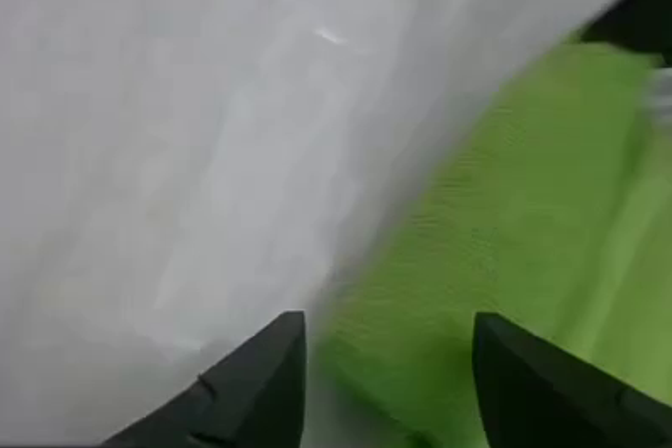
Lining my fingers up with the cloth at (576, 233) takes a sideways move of 5.5 centimetres to the right.
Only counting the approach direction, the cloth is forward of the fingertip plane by 4.7 centimetres.
